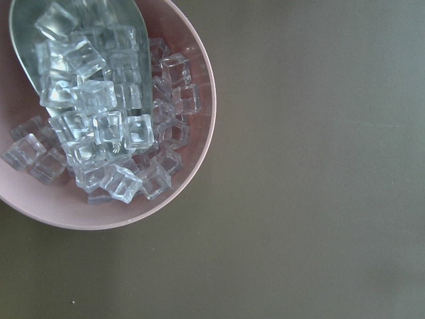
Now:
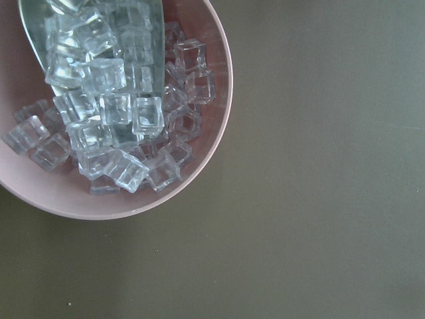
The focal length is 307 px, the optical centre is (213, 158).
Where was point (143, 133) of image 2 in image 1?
[135, 148]
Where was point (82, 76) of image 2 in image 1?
[75, 98]
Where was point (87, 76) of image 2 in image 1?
[80, 98]
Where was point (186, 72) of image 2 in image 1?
[172, 85]
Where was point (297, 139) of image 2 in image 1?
[279, 141]
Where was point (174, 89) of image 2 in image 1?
[162, 103]
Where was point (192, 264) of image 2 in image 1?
[187, 261]
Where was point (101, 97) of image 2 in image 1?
[94, 118]
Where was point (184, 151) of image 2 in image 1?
[174, 161]
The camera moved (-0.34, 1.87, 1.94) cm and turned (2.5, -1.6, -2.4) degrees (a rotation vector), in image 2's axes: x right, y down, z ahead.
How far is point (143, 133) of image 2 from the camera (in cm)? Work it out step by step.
Match in image 1: (135, 148)
Lens distortion: small
With the camera's turn undone = (135, 148) rotated by (-2.5, 1.6, 2.4) degrees = (144, 158)
Shift in y = 158 - 133 = 25 px
Pixels from centre = 158 - 158 = 0 px
Depth = (focal length * move down - pixels from centre * move ahead) / shift = (307 * 1.87 - 0 * 1.94) / 25 = (574.09 - 0) / 25 = 574.09 / 25 = 23.0 cm
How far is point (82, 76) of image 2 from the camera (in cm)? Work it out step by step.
Match in image 1: (75, 98)
Lens distortion: small
With the camera's turn undone = (75, 98) rotated by (-2.5, 1.6, 2.4) degrees = (89, 107)
Shift in y = 107 - 76 = 31 px
Pixels from centre = 107 - 158 = -51 px
Depth = (focal length * move down - pixels from centre * move ahead) / shift = (307 * 1.87 - (-51) * 1.94) / 31 = (574.09 - (-98.94)) / 31 = 673.03 / 31 = 21.7 cm
